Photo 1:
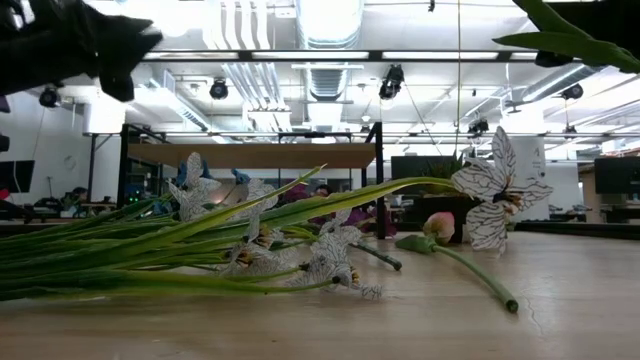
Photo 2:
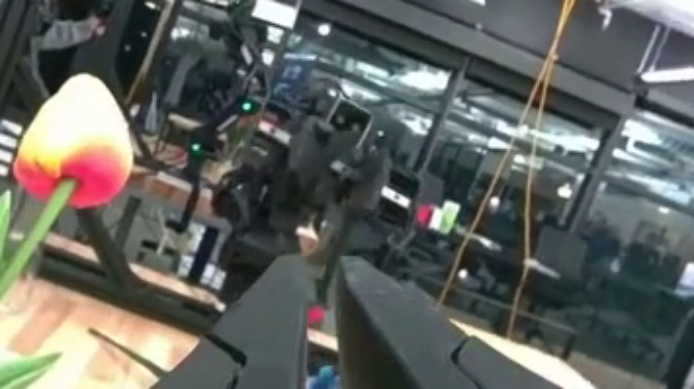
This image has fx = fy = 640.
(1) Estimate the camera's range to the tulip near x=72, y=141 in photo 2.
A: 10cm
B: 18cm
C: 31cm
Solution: B
